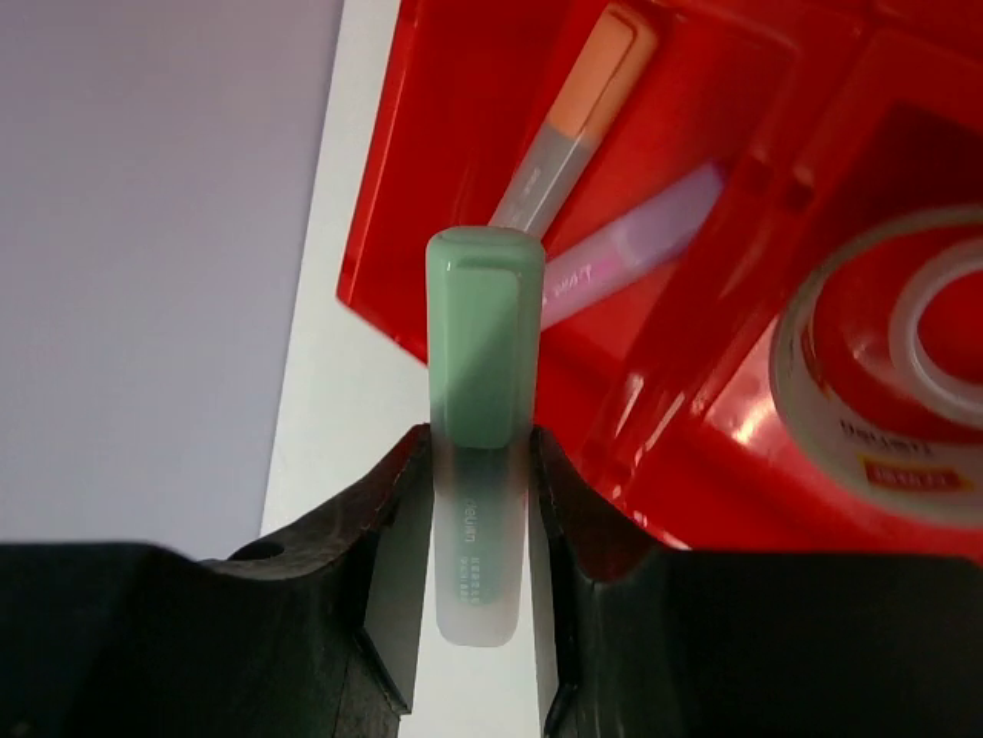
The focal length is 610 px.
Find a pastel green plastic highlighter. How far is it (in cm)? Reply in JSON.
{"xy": [483, 269], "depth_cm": 11.4}
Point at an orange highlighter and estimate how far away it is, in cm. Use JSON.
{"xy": [619, 46], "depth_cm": 20.3}
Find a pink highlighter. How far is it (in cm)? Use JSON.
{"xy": [653, 231], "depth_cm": 21.4}
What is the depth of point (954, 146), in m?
0.133
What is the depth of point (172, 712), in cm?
3.9
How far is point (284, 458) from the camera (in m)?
0.440
